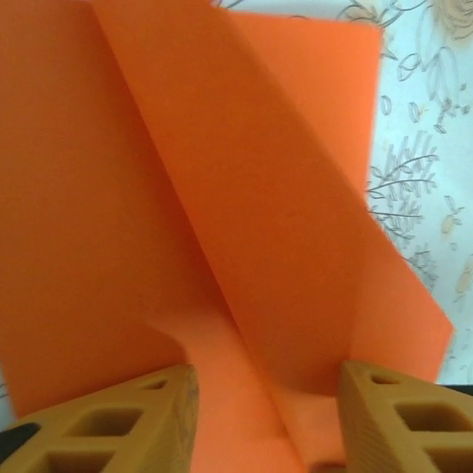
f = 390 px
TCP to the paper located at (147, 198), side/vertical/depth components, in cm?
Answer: Left: 2.4cm; up: 4.5cm; forward: 0.3cm
